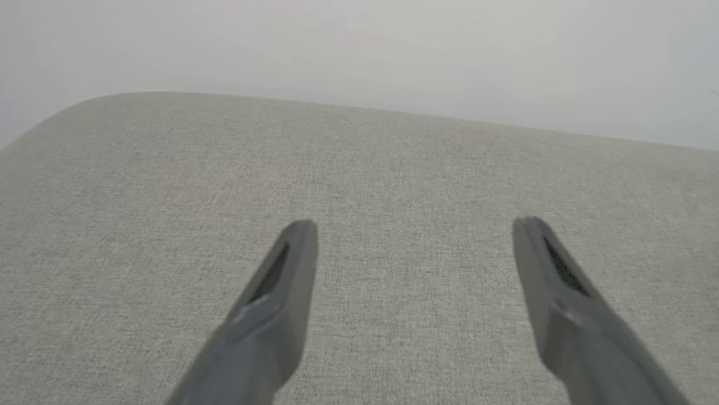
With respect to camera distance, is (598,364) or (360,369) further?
(360,369)

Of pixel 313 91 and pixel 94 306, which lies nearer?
pixel 94 306

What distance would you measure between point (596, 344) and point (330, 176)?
1.016 ft

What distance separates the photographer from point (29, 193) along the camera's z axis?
36.4cm

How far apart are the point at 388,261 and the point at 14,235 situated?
231mm

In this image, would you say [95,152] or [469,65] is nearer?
[95,152]

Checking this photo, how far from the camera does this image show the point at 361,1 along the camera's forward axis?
1.874 feet

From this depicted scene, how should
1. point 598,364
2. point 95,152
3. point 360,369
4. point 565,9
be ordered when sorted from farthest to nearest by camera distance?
point 565,9 → point 95,152 → point 360,369 → point 598,364

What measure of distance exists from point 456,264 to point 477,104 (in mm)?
393

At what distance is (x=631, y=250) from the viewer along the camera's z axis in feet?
1.027

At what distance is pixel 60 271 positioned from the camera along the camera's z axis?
0.295 m

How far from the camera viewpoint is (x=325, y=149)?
1.344 ft

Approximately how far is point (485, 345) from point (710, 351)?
127mm

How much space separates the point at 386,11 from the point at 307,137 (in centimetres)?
24.1

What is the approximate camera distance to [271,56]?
61.8 cm

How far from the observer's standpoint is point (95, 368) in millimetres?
244

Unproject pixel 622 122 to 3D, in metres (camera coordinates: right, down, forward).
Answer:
(0.369, -0.112, 0.643)

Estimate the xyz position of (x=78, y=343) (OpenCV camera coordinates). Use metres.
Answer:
(-0.134, 0.067, 0.255)

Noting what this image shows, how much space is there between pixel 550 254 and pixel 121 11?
0.644 m

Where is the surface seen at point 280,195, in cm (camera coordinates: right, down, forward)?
(-5.4, -0.6, 35.2)

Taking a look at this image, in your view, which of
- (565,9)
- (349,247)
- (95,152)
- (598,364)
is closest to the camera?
(598,364)

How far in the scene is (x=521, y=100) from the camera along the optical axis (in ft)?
2.077

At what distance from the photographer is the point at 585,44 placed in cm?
58.4
